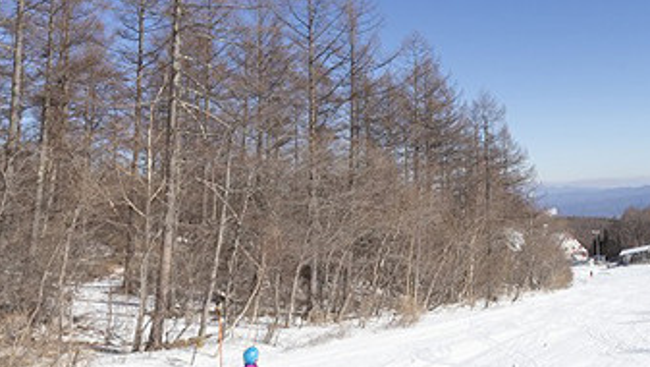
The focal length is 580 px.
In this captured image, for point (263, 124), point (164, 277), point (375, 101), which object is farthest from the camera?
point (375, 101)

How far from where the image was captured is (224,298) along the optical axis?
18.3 m

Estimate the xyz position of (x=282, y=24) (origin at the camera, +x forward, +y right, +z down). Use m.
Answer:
(21.73, -1.23, -5.76)

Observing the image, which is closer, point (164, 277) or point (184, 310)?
point (164, 277)

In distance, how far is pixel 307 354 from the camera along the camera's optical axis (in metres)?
14.5

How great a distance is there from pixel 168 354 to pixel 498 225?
2152cm

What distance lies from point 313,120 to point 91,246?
8.22 meters

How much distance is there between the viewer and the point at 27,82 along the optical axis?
20.5 metres

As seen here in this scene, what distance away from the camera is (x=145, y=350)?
653 inches

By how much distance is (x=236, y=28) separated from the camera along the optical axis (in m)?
16.8

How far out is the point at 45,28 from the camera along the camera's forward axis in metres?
20.6

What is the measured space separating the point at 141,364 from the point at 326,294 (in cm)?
928

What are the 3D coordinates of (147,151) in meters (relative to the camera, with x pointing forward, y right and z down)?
(18.63, -4.66, -0.98)

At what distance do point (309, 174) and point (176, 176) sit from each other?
16.4 ft

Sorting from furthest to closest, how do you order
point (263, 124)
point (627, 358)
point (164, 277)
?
point (263, 124)
point (164, 277)
point (627, 358)

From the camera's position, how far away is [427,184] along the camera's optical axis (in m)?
28.9

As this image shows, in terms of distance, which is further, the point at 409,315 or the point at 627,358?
the point at 409,315

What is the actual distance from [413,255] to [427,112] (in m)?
8.10

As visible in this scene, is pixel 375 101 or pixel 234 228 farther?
pixel 375 101

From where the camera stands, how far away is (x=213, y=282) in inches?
706

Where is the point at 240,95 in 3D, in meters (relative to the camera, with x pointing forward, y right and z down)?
(19.02, -2.28, -2.74)

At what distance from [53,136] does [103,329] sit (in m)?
6.14

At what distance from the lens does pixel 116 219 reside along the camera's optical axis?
18.7 meters
